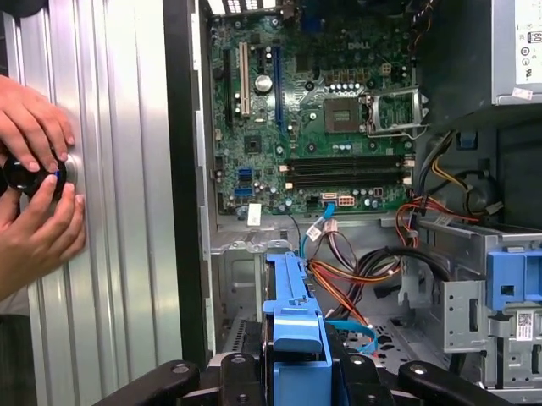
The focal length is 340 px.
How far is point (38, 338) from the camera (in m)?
0.458
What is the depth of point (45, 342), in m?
0.460
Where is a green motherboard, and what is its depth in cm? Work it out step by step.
Location: (301, 141)
Edges: (312, 27), (312, 211)
Apparent span = 211 - 27 = 184 px
Physical span ≈ 22.4 cm
Depth = focal length · physical span / apparent span = 340 · 22.4 / 184 = 41.4 cm
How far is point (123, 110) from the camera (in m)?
0.438
